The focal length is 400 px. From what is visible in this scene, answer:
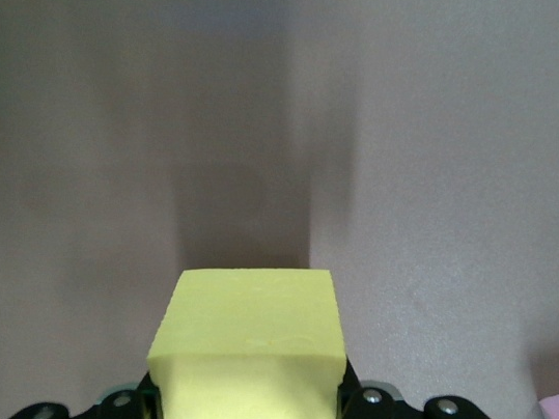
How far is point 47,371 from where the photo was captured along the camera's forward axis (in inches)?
9.71

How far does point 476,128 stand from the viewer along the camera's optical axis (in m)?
0.195

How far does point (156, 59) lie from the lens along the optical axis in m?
0.209

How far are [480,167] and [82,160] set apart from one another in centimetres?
21.1

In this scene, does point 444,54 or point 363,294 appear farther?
point 363,294

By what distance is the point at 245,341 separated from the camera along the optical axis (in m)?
0.120

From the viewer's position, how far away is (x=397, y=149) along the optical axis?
0.660 feet

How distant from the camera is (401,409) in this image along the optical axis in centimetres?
11.4

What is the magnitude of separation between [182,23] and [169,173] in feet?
0.254

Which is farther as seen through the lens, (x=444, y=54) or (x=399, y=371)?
(x=399, y=371)

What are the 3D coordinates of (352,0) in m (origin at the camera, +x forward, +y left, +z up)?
(0.193, -0.035, 0.101)

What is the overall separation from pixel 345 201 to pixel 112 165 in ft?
0.421

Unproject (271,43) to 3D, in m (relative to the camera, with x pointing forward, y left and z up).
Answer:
(0.200, 0.004, 0.083)

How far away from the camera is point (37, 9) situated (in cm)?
21.2

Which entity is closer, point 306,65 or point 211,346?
point 211,346

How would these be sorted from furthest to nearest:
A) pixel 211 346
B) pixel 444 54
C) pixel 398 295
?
pixel 398 295, pixel 444 54, pixel 211 346

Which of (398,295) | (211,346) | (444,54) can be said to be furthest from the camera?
(398,295)

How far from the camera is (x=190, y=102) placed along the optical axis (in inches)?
8.26

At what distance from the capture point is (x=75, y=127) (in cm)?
22.0

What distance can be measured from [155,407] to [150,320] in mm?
116

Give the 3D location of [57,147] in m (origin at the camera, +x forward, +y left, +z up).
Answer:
(0.223, 0.124, 0.034)

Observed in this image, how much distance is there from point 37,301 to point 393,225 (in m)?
0.212

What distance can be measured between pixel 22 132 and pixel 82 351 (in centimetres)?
13.2
